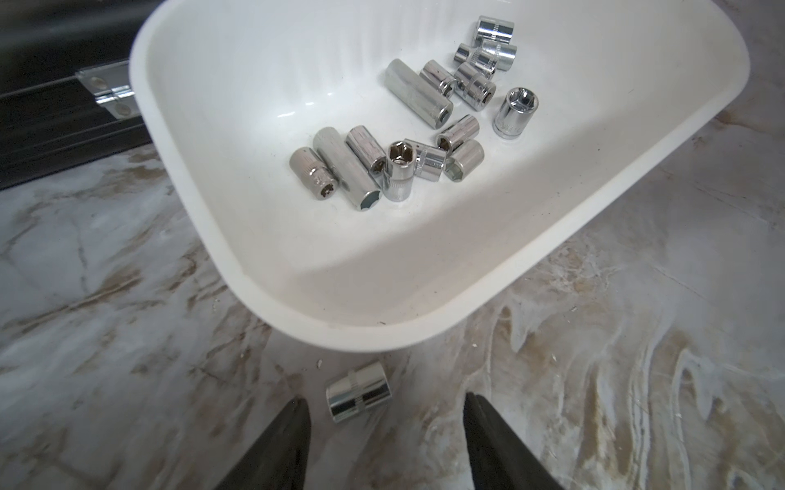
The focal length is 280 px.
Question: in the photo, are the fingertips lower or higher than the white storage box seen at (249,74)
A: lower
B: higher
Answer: A

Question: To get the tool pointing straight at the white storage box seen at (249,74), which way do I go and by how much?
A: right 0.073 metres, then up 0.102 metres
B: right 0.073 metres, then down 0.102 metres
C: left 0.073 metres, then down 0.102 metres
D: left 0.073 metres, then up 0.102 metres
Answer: D

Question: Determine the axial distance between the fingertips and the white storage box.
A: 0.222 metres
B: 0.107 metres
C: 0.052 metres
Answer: B

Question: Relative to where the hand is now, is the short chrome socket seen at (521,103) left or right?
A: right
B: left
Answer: A

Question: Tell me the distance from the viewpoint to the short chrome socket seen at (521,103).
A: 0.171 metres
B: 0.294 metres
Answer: A

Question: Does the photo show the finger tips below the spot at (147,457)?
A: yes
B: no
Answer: B

